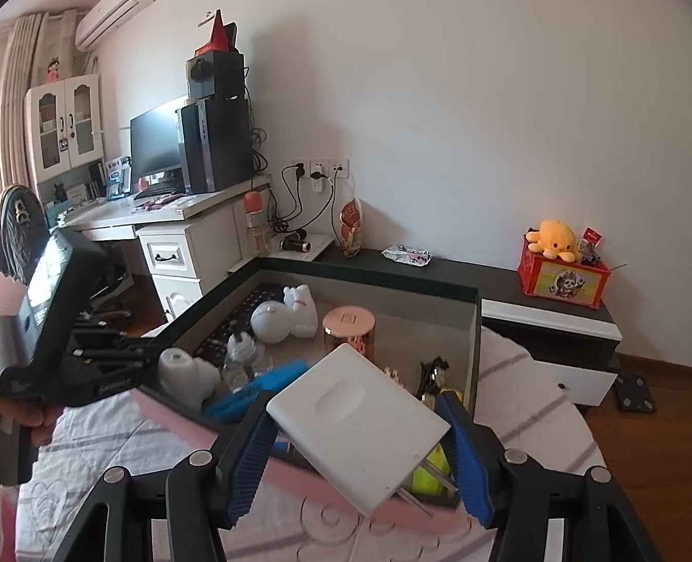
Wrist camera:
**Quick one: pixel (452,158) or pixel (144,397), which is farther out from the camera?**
Pixel (452,158).

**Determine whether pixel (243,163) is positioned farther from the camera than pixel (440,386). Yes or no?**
Yes.

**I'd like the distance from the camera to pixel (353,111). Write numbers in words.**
One hundred twelve centimetres.

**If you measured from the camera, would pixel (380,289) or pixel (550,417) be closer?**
Pixel (550,417).

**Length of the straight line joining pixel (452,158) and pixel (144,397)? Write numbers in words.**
One hundred nineteen centimetres.

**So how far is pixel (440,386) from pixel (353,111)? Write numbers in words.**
One hundred sixteen centimetres.

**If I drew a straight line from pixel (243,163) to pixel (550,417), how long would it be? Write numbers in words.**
One hundred thirty-two centimetres.

